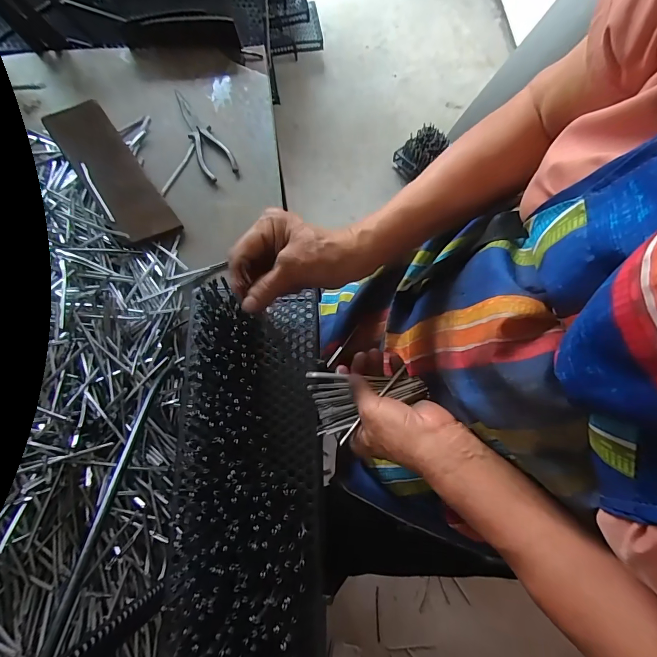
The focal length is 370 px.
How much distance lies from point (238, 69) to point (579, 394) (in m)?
0.689

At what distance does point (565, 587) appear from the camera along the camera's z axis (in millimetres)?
250

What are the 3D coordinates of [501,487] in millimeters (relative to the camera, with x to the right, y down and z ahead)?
(130, 119, 281)

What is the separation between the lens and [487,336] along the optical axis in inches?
11.07

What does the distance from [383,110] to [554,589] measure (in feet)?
4.270

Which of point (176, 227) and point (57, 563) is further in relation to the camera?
point (176, 227)

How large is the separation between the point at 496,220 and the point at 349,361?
9.41 inches

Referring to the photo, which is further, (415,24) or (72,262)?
(415,24)

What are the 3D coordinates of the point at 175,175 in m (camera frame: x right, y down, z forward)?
(-0.231, -0.230, 0.564)

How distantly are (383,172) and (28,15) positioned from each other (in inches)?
33.79

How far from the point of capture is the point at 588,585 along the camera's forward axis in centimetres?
24.5

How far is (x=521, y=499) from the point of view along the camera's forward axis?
27.8 cm

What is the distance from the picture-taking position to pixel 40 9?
0.569 m

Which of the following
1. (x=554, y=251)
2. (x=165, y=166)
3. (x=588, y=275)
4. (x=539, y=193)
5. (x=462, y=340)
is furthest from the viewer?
(x=165, y=166)

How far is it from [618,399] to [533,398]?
0.312 feet

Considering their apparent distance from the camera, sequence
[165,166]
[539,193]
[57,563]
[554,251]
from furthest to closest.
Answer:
[165,166] → [57,563] → [539,193] → [554,251]

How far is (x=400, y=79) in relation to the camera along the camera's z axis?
49.99 inches

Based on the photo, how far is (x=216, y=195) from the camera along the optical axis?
55.4 centimetres

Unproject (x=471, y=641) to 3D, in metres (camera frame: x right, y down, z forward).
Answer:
(0.315, 0.688, 0.821)

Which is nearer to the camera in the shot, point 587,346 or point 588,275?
point 587,346

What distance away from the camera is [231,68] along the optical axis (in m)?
0.618

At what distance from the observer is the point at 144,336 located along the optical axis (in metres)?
0.476

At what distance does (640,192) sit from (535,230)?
0.232 feet
